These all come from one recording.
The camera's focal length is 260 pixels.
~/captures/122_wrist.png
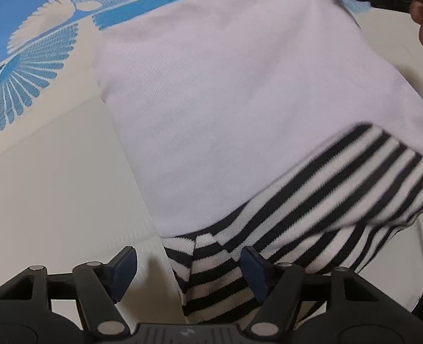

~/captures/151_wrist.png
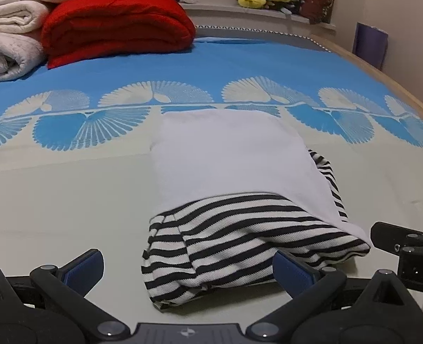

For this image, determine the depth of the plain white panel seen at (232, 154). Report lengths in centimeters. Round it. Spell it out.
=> thirty-two centimetres
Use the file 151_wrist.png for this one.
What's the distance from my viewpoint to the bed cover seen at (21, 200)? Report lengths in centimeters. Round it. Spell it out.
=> thirty-four centimetres
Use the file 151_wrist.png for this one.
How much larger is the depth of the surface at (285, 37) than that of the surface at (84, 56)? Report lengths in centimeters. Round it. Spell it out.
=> fifty centimetres
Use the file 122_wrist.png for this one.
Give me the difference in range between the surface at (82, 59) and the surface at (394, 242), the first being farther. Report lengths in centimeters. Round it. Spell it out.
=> eight centimetres
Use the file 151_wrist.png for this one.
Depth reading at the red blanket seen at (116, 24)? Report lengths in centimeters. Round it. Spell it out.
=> seventy-seven centimetres
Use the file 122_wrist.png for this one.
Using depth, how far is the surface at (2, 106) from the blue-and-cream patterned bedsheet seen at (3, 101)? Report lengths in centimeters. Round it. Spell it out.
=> one centimetre
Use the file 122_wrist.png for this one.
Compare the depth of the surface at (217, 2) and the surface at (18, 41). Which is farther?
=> the surface at (18, 41)
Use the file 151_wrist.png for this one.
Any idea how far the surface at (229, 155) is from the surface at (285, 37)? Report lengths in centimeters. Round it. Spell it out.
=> one hundred thirty-three centimetres
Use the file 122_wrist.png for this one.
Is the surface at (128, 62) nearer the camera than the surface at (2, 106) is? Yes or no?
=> yes
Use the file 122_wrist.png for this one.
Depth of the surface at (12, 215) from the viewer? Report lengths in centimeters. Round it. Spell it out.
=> twenty centimetres
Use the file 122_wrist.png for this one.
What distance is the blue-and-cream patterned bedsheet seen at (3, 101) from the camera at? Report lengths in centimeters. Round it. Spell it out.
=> twenty-five centimetres
